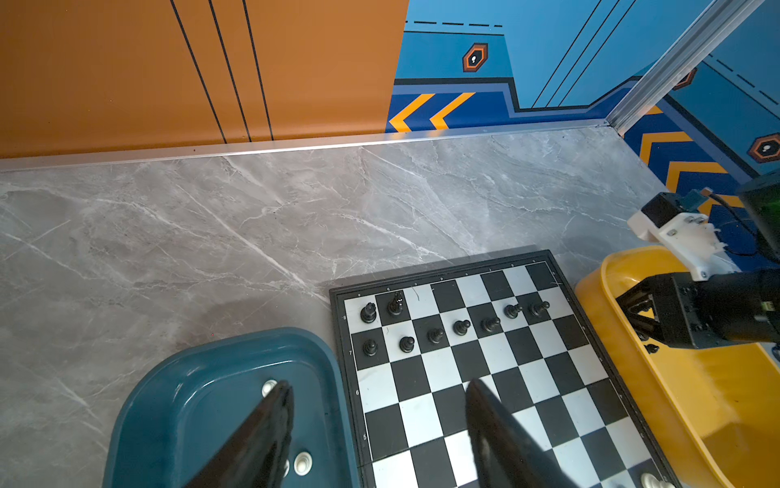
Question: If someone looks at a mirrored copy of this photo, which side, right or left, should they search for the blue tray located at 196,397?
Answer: right

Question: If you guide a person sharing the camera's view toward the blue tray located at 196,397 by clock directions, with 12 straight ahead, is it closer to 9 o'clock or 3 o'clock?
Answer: 9 o'clock

